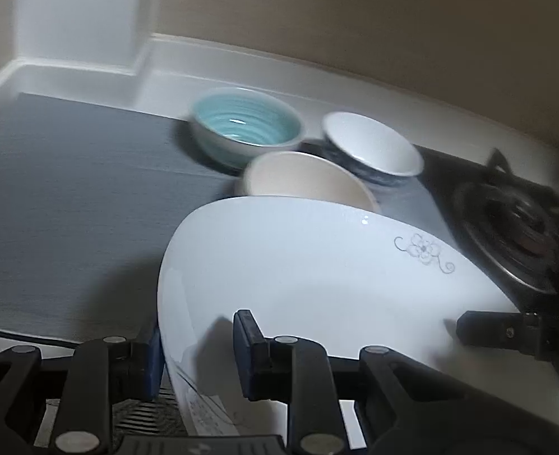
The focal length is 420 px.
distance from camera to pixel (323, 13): 566 mm
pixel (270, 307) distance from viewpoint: 182 mm
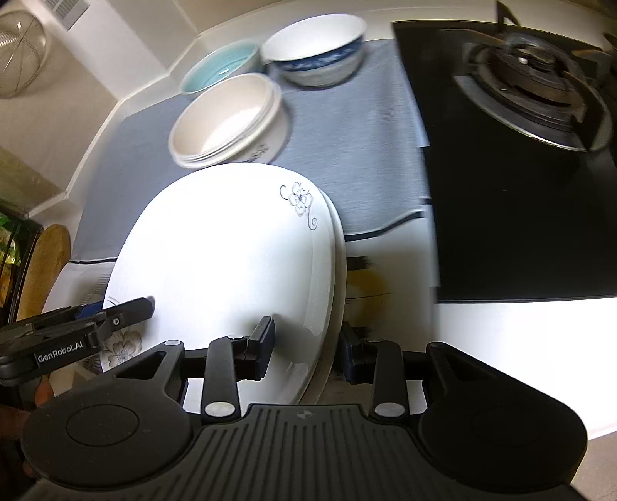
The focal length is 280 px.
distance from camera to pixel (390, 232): 193 mm
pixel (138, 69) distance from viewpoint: 374 mm
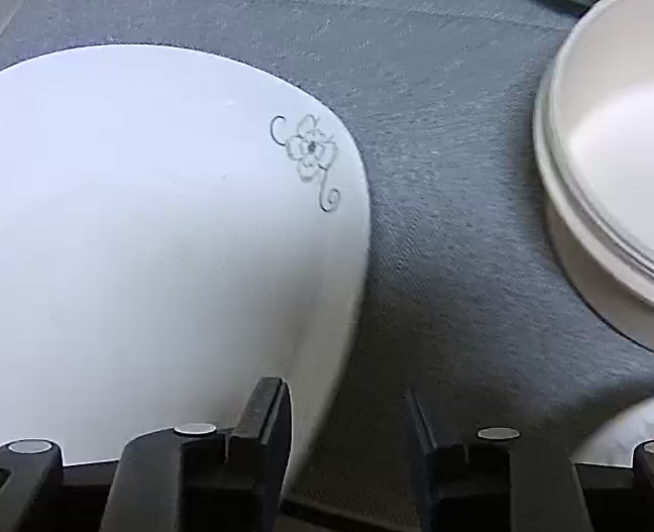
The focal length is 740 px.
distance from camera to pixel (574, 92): 224 mm
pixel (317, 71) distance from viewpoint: 291 mm
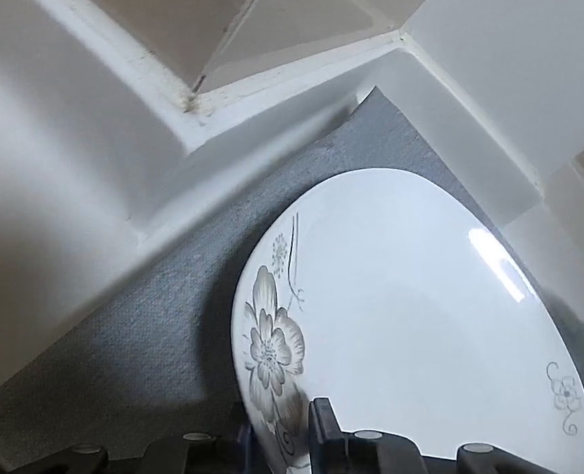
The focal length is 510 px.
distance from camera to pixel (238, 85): 198 mm
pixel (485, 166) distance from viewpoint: 354 mm
